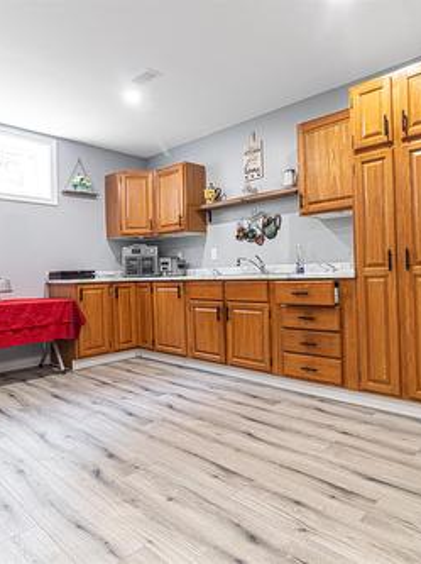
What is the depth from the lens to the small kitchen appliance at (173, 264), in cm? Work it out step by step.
Opposite edges: (158, 265), (187, 265)
Physical size across the view: about 36.1 cm
Size in pixels = 187 - 158 = 29 px
Focal length: about 390 px
Depth = focal length * physical size / size in pixels = 390 * 36.1 / 29 = 485.5 cm
